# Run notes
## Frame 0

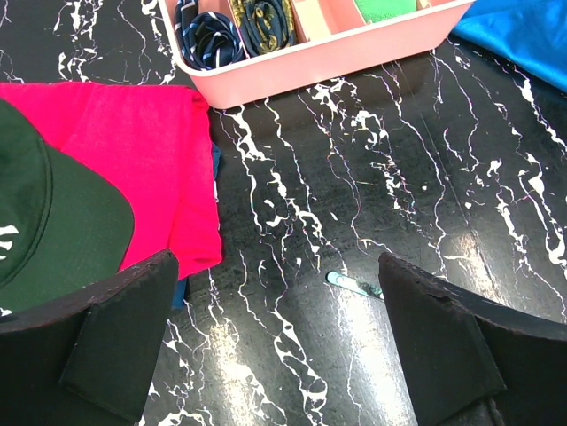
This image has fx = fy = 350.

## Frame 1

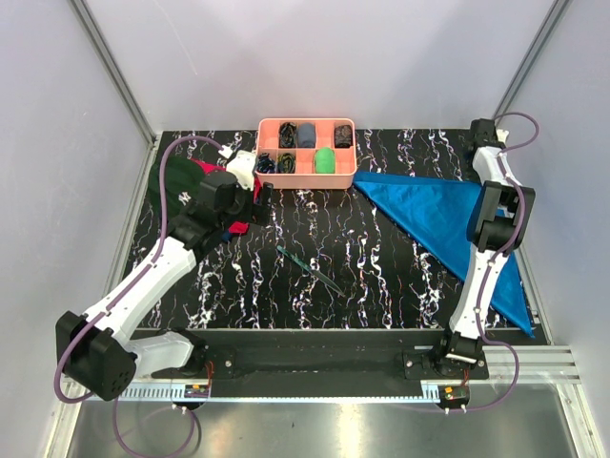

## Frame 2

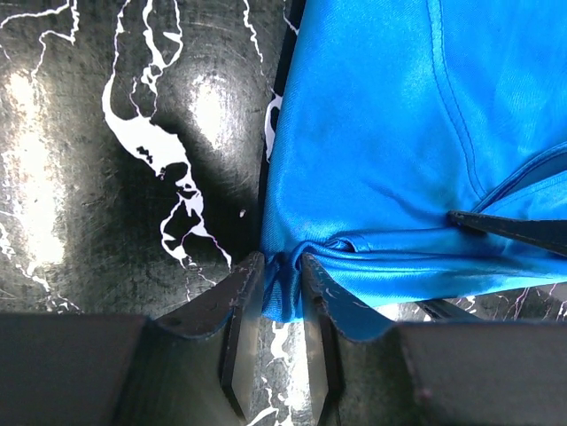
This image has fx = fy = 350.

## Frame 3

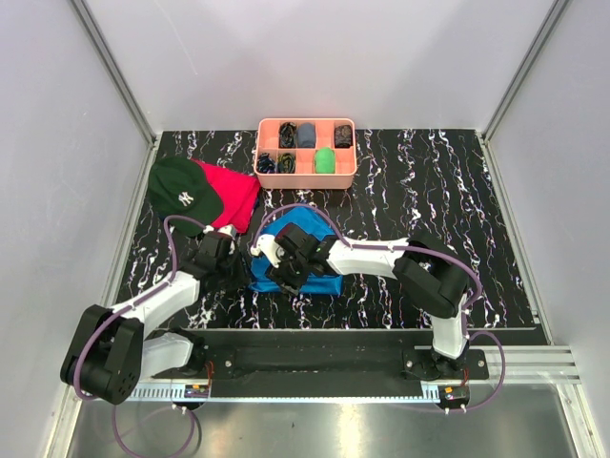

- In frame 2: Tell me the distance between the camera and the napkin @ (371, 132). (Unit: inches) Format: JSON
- {"result_in": 5.9}
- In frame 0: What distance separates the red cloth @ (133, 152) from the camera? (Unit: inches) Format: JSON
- {"result_in": 13.4}
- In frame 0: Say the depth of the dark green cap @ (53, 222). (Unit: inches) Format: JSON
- {"result_in": 12.0}
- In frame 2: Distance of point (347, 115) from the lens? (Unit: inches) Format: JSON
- {"result_in": 5.6}
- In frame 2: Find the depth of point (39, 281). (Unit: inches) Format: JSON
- {"result_in": 4.7}
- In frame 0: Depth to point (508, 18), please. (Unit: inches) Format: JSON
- {"result_in": 15.9}
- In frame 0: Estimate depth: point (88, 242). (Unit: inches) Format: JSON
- {"result_in": 12.2}
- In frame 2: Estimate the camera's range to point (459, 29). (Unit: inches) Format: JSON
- {"result_in": 5.8}
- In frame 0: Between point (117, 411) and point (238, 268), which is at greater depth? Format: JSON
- {"result": "point (238, 268)"}
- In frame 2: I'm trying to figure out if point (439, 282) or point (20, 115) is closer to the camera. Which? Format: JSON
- {"result": "point (20, 115)"}
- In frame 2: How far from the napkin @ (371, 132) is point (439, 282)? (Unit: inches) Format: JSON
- {"result_in": 3.5}
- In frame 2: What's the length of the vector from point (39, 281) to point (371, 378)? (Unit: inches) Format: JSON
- {"result_in": 4.7}
